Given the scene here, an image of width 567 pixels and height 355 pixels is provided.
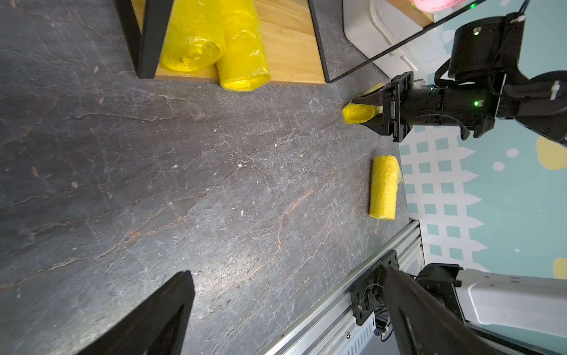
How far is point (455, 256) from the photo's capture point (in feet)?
1.827

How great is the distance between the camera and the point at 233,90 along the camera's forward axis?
233 mm

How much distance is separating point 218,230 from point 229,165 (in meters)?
0.070

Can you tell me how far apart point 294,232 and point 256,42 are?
22.9 cm

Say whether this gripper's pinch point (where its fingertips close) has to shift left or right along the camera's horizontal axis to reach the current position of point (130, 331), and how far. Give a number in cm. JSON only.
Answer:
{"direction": "left", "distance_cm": 5.2}

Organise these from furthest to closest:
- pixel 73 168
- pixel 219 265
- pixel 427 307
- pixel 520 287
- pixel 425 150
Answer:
pixel 425 150 > pixel 520 287 > pixel 219 265 > pixel 73 168 > pixel 427 307

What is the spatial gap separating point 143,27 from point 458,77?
361 millimetres

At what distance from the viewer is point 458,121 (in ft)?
0.931

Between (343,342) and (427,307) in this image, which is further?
(343,342)

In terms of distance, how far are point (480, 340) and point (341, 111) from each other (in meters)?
0.380

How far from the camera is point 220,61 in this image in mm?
203

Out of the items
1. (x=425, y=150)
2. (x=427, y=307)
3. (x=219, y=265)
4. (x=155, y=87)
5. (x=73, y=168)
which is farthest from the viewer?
(x=425, y=150)

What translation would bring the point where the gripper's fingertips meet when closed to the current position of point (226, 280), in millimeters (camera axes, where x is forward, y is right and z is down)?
(123, -66, 62)

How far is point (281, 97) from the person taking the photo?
0.971 feet

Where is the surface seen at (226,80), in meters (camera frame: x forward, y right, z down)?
(0.202, -0.061, -0.088)

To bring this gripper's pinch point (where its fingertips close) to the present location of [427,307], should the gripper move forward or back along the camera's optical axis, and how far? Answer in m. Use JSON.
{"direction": "back", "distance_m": 0.028}

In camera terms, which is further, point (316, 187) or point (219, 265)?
point (316, 187)

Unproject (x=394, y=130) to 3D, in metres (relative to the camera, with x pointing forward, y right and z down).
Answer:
(0.343, 0.188, -0.068)

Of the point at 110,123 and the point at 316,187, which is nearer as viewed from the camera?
the point at 110,123

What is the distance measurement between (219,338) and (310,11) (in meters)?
0.465

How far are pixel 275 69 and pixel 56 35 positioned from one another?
0.212 meters

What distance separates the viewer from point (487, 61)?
0.801 feet

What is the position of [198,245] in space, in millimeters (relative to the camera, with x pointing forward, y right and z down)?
(204, -90, 71)

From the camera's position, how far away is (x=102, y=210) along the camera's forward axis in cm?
16.0

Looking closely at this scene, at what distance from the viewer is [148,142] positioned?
184mm

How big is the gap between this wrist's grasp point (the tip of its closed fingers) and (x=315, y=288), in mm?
245

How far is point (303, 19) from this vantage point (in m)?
0.333
